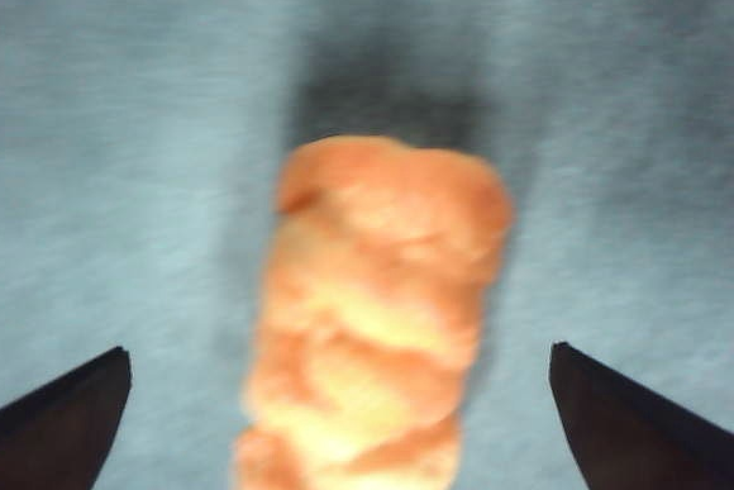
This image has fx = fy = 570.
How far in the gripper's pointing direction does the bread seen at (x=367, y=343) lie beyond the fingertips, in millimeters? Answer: 6mm.
